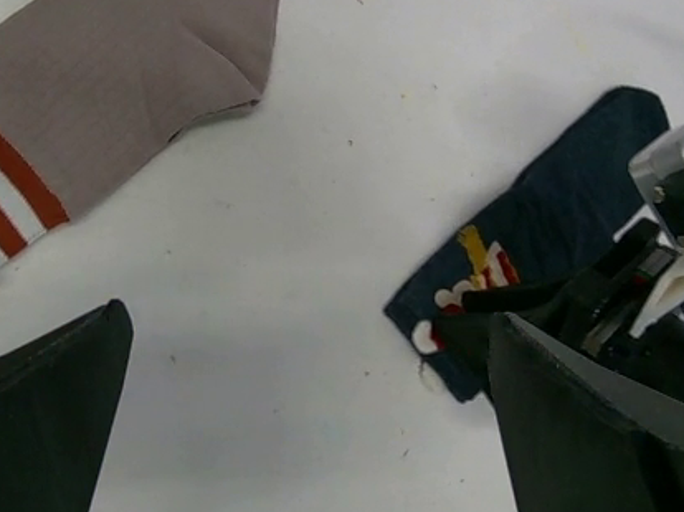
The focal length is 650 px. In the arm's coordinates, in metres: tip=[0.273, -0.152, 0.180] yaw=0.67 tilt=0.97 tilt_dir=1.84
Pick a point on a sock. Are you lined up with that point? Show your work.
Sock: at (149, 40)
Going straight down, the gripper lands at: (141, 279)
Error right in the image: about -0.001 m
Error up in the image: about 0.105 m
Image right, in the arm's axes = (cos(yaw), sin(yaw)) = (cos(0.67), sin(0.67)) = (0.784, 0.621)
Image up, in the arm's axes = (-sin(yaw), cos(yaw)) = (-0.621, 0.784)
Move = error right * image right + error up * image up = -0.001 * (0.784, 0.621) + 0.105 * (-0.621, 0.784) = (-0.066, 0.082) m
Goal = tip + move = (0.273, -0.152) + (-0.066, 0.082) = (0.207, -0.070) m
Distance to move = sqrt((-0.066)^2 + 0.082^2) = 0.105 m
Lined up (within 0.02 m)? 0.105 >= 0.02, so no
